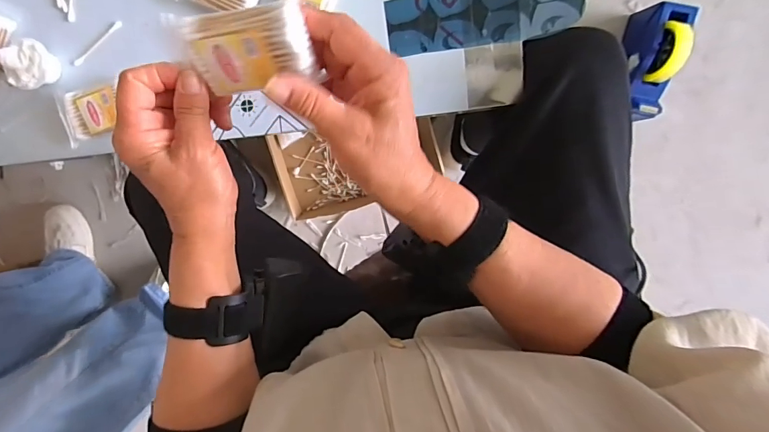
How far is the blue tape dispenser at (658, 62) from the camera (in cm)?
78.8
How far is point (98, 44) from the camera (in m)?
0.468
